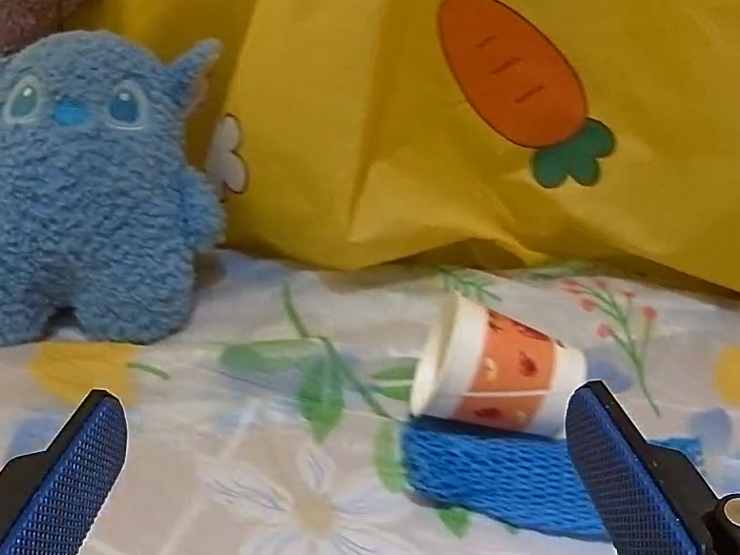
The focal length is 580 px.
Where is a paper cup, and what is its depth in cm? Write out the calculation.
Position in the image: (488, 369)
Opposite edges: (480, 425), (520, 322)
Size in the image = sqrt((520 - 480)**2 + (425 - 322)**2) = 110 px
Actual size ~ 5.8 cm
Distance from the camera = focal length * actual size / size in the image = 580 * 5.8 / 110 = 30.6 cm
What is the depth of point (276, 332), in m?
0.363
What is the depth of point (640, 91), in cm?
36.2
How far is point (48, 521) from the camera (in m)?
0.076
